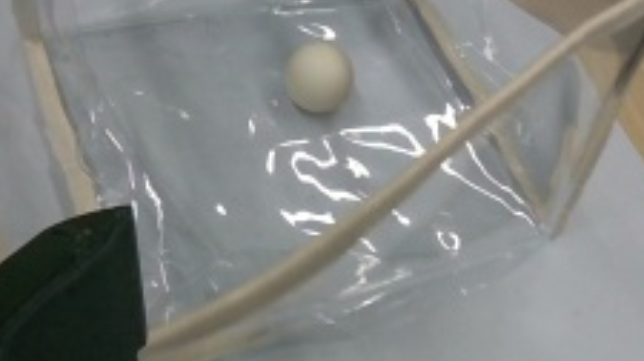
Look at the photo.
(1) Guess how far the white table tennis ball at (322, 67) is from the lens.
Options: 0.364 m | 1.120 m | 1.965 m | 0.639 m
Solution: 0.364 m
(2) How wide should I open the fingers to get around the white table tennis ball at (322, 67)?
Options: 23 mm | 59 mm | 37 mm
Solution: 37 mm
